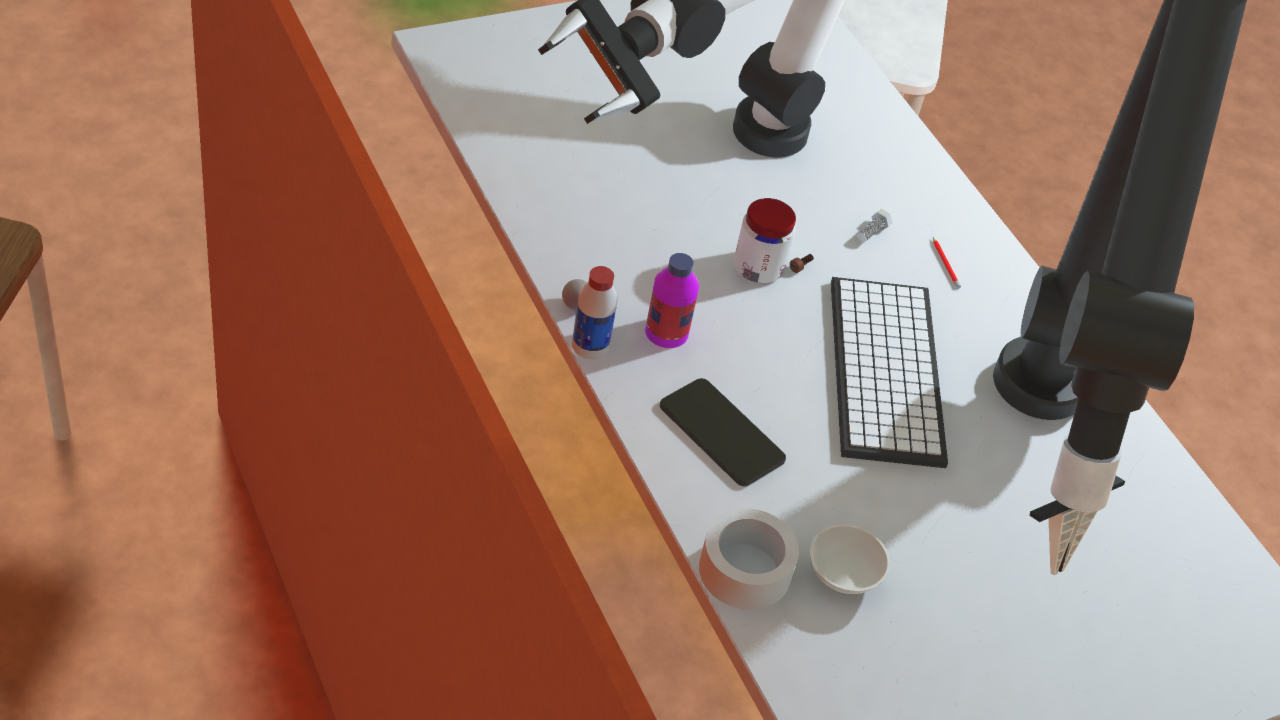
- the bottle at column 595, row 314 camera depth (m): 2.16
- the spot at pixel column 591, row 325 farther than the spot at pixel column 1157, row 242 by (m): 0.49
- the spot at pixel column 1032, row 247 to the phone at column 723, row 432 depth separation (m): 1.47
